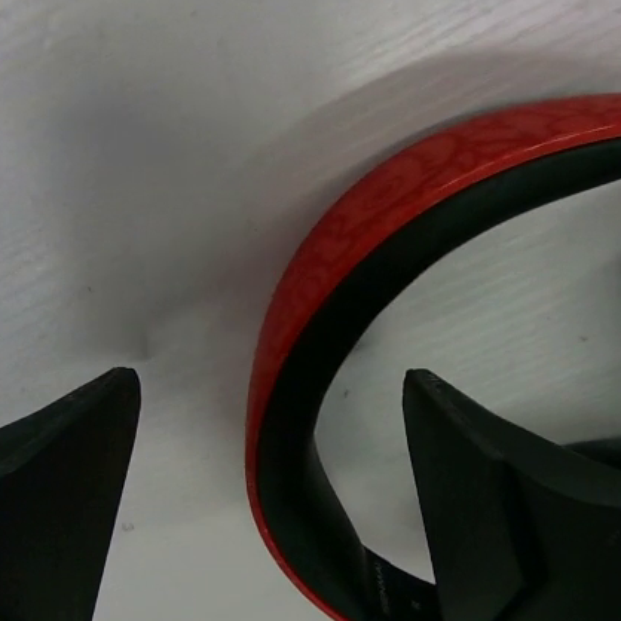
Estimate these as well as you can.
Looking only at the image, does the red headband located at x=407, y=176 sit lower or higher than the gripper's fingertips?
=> Higher
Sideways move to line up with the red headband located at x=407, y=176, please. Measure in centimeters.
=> Right: 3.0 cm
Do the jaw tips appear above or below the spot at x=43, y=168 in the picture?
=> Below
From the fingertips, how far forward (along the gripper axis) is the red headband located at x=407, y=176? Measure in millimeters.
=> 18 mm
